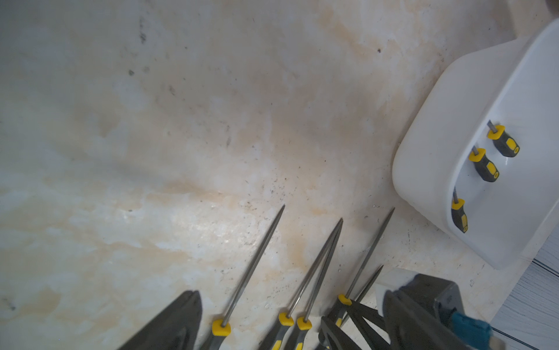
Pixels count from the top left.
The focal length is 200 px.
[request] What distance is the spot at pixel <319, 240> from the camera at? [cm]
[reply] 19.7
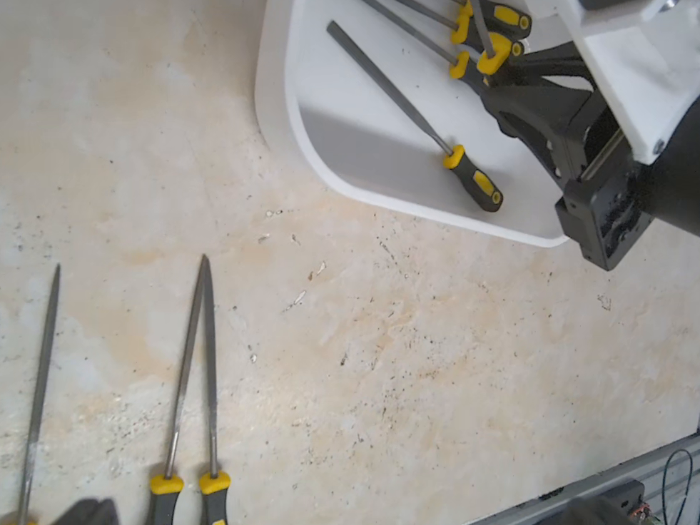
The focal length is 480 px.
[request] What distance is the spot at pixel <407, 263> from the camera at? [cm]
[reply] 33.8
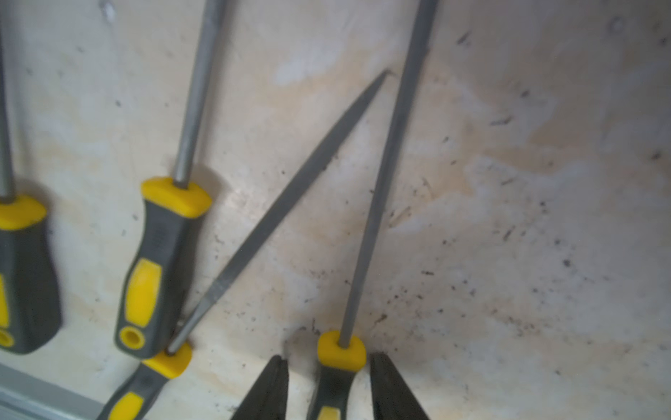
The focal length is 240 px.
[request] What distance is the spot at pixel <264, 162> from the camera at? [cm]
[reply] 7.0
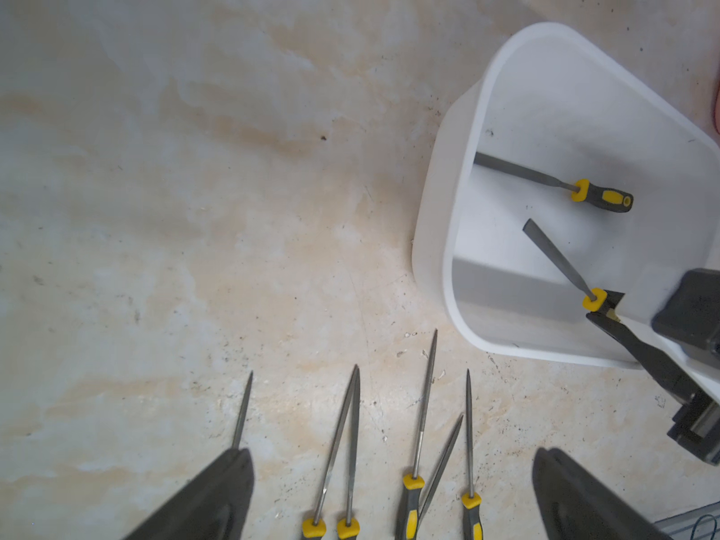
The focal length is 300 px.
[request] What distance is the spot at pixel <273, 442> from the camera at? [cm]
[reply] 20.3
